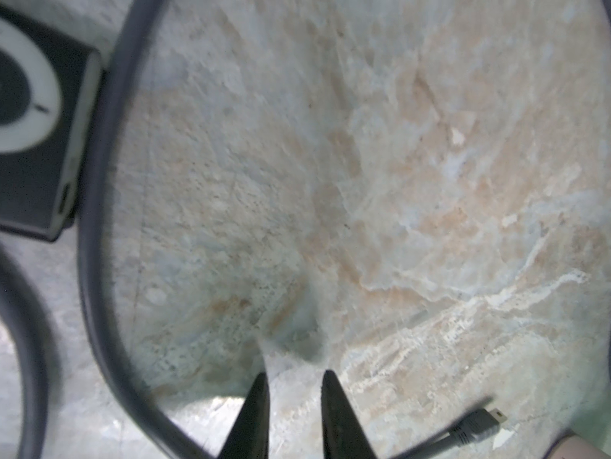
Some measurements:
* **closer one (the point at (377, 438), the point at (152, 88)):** point at (152, 88)
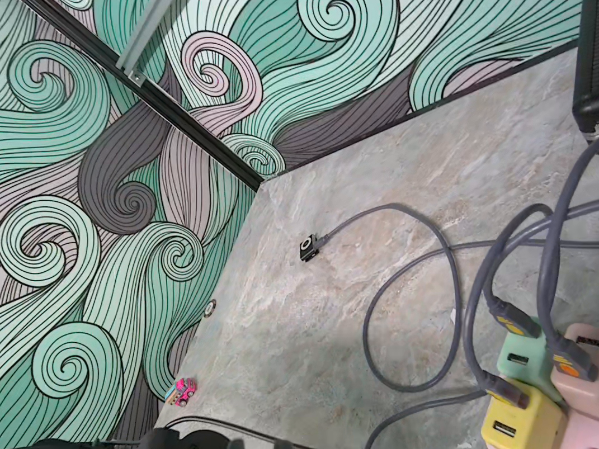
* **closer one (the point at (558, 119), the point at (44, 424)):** point at (558, 119)
